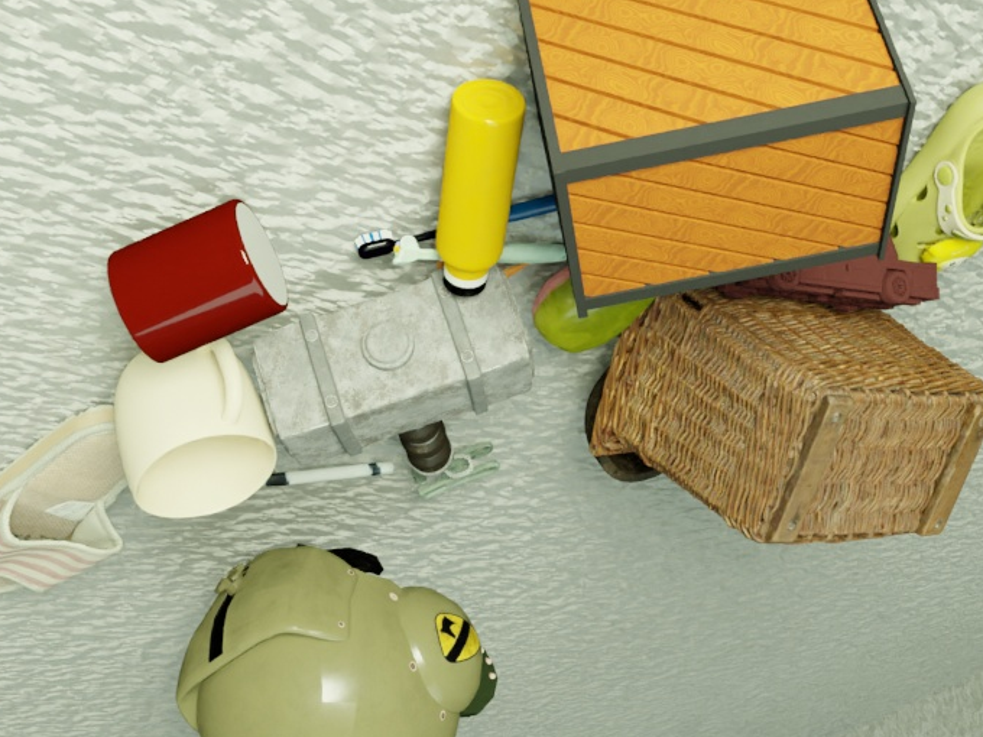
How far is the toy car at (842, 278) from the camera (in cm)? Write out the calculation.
Opposite edges: (723, 295), (933, 264)
Real span parallel to the image plane ≈ 15.4 cm
Span in the image = √((933 − 723)² + (295 − 264)²) = 212 px
Focal length ≈ 1330 px
Distance = focal length × real span ÷ span in the image = 1330 × 15.4 ÷ 212 = 96.6 cm
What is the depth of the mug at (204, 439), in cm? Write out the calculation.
Opposite edges: (202, 346), (201, 517)
Real span parallel to the image plane ≈ 11.3 cm
Span in the image = √((202 − 201)² + (517 − 346)²) = 171 px
Distance = focal length × real span ÷ span in the image = 1330 × 11.3 ÷ 171 = 87.9 cm
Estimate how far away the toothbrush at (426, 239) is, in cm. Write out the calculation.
Opposite edges: (357, 254), (554, 212)
Real span parallel to the image plane ≈ 13.3 cm
Span in the image = √((554 − 357)² + (254 − 212)²) = 201 px
Distance = focal length × real span ÷ span in the image = 1330 × 13.3 ÷ 201 = 88.0 cm
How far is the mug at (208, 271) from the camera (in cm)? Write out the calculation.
Opposite edges: (119, 314), (273, 247)
Real span parallel to the image plane ≈ 10.2 cm
Span in the image = √((273 − 119)² + (314 − 247)²) = 168 px
Distance = focal length × real span ÷ span in the image = 1330 × 10.2 ÷ 168 = 80.7 cm
